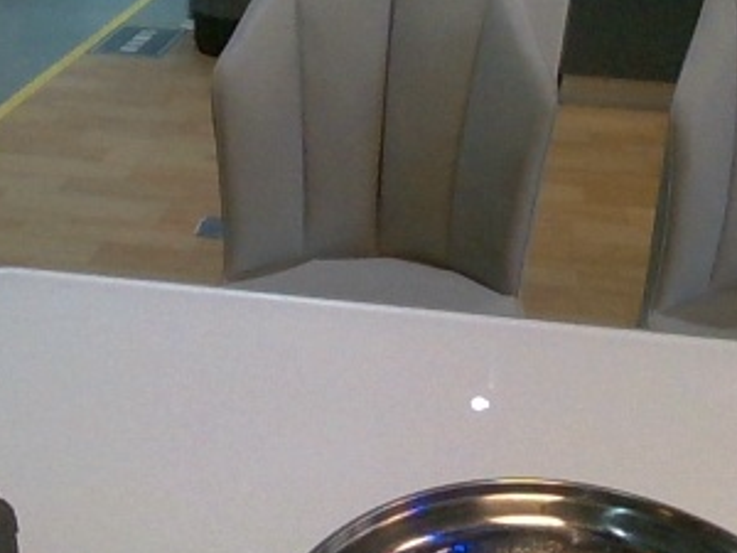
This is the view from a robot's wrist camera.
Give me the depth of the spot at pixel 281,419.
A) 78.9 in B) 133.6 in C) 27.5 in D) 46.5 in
C)
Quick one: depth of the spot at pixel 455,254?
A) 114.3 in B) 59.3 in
B)
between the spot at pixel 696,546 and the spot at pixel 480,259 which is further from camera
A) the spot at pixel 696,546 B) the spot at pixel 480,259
B)
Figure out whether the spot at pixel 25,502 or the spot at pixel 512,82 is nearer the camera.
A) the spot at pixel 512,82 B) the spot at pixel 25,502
B)
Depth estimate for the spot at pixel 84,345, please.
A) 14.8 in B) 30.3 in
B)
